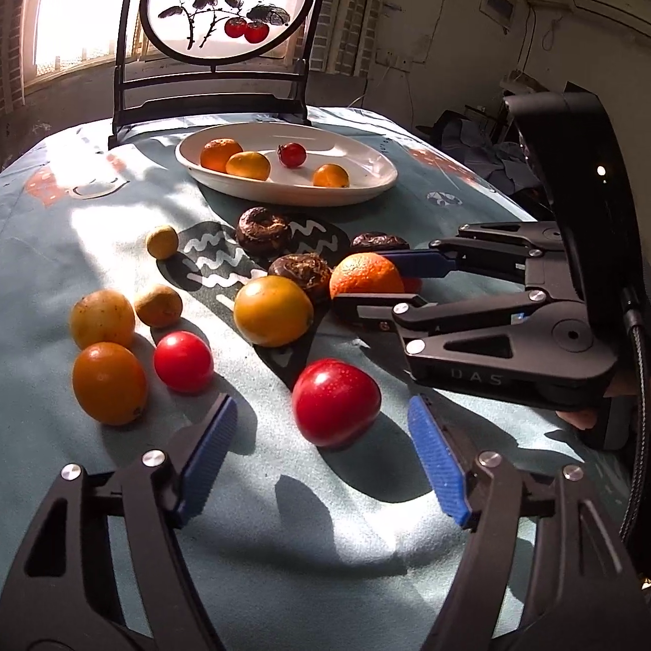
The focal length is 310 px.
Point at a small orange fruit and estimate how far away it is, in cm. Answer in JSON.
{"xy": [362, 272], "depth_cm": 17.1}
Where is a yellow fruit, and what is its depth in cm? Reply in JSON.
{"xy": [273, 313], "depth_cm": 14.9}
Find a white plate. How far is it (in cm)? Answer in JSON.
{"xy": [371, 173], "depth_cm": 35.9}
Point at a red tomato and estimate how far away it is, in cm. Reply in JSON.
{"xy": [182, 358], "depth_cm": 13.0}
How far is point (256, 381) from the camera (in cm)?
15.3
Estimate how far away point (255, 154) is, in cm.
25.5
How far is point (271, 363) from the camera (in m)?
0.162
